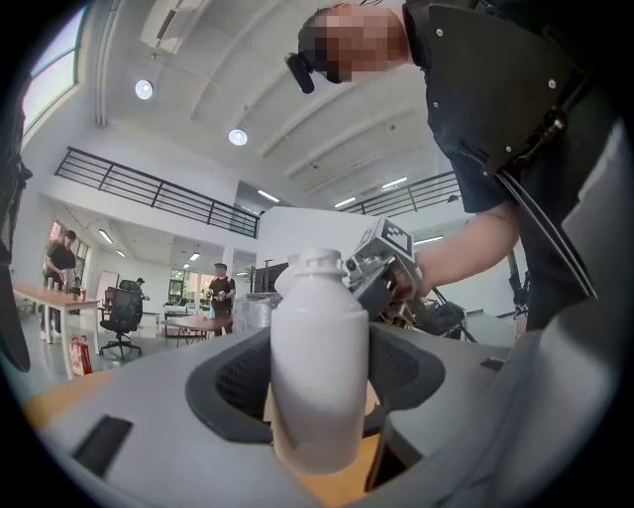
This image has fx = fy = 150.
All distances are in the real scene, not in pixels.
Operator: Any idea how far the point at (437,275) is from the point at (450,221)?
Robot: 5.02 m
Operator: Find the depth of the point at (450,221).
Robot: 3.46 m
Operator: How far away does the point at (323,218) sit from the point where this was shot?
Robot: 3.82 m
Operator: Distance of the point at (355,219) from camera < 2 m? Return a boolean.
Robot: false
